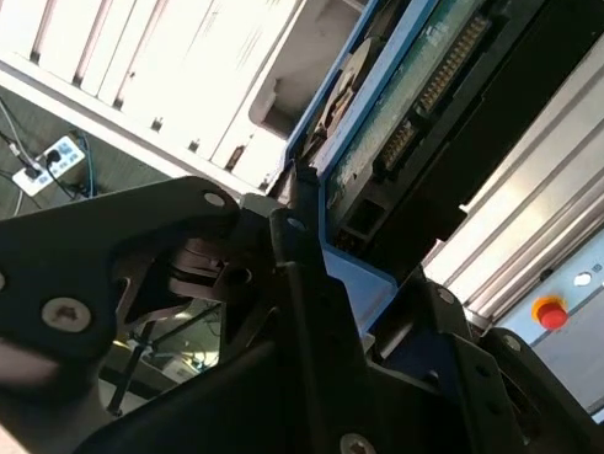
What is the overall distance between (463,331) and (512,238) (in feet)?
1.51

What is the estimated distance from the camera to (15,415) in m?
0.06

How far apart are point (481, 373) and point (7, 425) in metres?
0.08

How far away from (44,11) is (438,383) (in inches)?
18.70

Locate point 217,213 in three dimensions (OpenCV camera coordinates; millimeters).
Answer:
(-18, -3, 105)

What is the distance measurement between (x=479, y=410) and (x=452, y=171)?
0.06 meters

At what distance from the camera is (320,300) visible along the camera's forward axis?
0.09 metres

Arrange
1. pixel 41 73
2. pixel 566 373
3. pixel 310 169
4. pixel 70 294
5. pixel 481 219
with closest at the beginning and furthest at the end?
pixel 70 294 < pixel 310 169 < pixel 41 73 < pixel 481 219 < pixel 566 373

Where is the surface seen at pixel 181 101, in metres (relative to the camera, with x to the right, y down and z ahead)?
(-0.114, -0.119, 0.470)

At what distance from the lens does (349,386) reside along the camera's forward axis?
73mm

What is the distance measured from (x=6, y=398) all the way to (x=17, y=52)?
482 mm

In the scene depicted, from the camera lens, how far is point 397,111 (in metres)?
0.12

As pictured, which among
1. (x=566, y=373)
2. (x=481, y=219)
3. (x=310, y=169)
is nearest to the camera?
(x=310, y=169)

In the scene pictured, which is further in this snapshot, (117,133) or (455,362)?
(117,133)

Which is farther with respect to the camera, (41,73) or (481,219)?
(481,219)

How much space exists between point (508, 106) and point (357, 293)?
0.193 ft

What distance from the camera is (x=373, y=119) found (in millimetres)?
143

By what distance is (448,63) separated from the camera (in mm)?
113

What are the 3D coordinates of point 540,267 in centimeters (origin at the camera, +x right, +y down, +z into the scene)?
(27.2, 4.6, 54.7)

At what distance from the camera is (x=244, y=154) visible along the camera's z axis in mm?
494

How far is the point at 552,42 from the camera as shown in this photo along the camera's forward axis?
10.4cm

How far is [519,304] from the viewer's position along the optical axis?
54.1 centimetres
